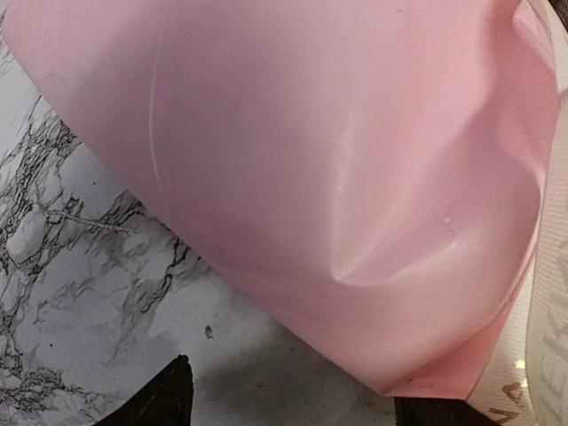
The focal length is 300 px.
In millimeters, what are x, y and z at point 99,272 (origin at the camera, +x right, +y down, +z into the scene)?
(-81, 23, 109)

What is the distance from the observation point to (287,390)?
97 millimetres

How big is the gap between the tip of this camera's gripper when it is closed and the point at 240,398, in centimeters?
2.4

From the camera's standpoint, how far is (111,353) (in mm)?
104

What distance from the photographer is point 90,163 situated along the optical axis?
4.58 inches

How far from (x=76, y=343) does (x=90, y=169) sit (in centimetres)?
8.1

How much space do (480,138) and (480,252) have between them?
45mm

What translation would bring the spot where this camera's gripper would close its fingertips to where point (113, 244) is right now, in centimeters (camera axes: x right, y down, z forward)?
(-7.5, -4.3, 1.7)

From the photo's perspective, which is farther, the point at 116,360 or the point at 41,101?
the point at 41,101

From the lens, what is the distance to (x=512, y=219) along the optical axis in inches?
3.72

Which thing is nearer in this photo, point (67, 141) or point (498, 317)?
point (498, 317)

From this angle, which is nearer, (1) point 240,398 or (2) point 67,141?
(1) point 240,398

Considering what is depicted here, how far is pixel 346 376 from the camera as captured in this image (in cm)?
9.6

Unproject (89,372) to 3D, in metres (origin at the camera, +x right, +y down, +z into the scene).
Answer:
(-0.092, 0.070, 0.104)

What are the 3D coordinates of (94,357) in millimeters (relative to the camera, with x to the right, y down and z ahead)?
(-87, 62, 105)

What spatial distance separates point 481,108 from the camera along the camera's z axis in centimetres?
10.1

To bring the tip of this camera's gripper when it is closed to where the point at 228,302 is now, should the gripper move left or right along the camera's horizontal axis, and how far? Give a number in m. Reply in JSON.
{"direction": "left", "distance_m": 0.023}

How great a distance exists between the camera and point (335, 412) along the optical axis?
0.09 metres

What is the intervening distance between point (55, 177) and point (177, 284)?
0.09 metres

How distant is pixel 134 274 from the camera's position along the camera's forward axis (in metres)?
0.11

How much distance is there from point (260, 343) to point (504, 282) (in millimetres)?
94

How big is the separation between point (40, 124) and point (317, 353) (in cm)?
18.4

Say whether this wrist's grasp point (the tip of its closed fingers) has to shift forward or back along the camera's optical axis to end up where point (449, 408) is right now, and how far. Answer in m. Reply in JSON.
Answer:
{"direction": "back", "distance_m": 0.036}

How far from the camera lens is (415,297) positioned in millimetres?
91
